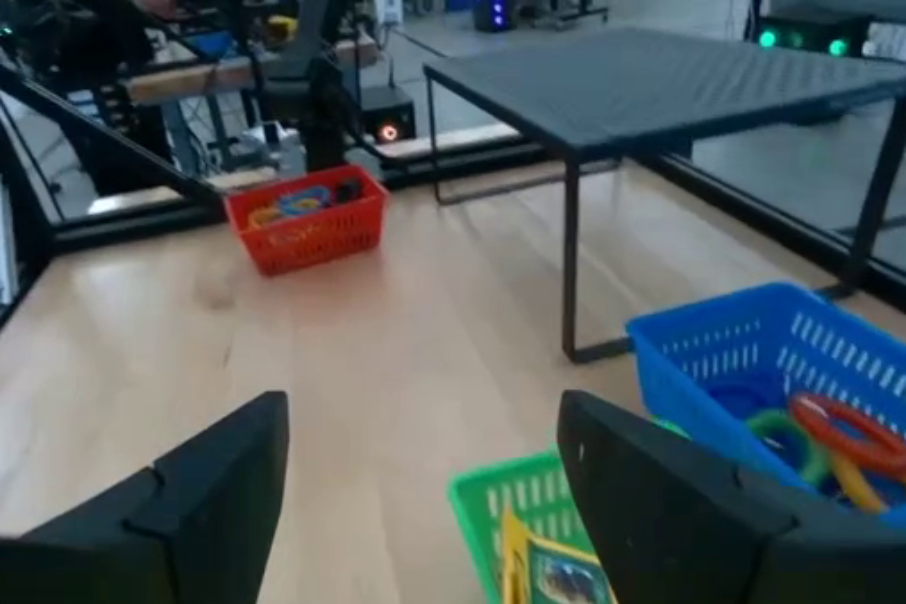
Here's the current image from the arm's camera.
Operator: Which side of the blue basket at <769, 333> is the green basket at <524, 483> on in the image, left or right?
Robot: Left
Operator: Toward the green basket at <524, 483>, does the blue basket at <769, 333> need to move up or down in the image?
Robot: Down
